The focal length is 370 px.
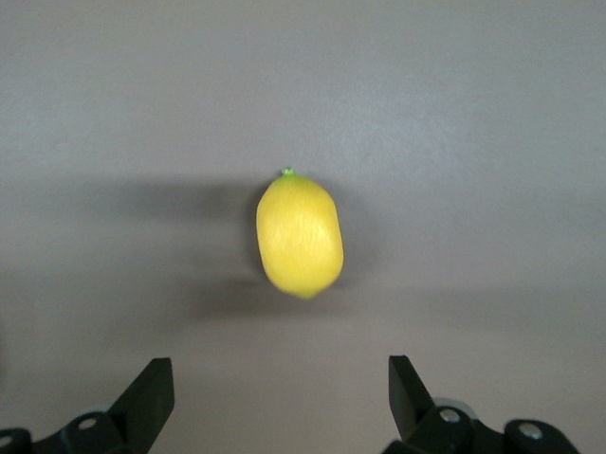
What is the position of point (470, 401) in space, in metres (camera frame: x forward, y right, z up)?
(0.318, 0.148, -0.154)

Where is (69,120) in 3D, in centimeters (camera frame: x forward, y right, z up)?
(28.3, -18.0, 8.2)

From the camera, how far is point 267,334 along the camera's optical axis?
31.1cm

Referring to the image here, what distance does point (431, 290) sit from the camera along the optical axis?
302 millimetres

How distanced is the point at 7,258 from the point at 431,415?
34.5 centimetres

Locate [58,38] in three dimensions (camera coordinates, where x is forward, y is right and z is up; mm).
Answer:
(272, -182, 140)

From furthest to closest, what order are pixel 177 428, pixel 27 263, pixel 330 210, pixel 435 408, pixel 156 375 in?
pixel 177 428, pixel 27 263, pixel 330 210, pixel 156 375, pixel 435 408

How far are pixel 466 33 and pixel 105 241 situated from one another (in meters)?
0.322

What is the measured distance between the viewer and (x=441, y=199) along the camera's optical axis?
28.8 cm

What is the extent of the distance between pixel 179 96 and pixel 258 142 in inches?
2.70

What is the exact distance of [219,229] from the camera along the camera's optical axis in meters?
0.296

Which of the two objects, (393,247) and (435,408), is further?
(393,247)

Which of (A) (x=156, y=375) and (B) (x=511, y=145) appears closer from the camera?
(A) (x=156, y=375)

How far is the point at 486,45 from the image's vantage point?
26.8 centimetres

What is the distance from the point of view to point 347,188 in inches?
11.35

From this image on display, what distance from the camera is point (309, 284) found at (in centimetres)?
25.6

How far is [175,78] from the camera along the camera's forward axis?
10.86 inches

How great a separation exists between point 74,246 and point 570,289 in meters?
0.411

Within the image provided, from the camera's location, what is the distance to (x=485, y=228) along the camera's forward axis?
0.958ft

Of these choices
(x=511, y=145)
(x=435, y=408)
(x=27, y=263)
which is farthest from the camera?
(x=27, y=263)

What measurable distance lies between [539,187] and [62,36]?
15.02 inches

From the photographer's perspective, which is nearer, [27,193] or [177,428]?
[27,193]

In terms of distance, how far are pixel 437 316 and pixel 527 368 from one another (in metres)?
0.094
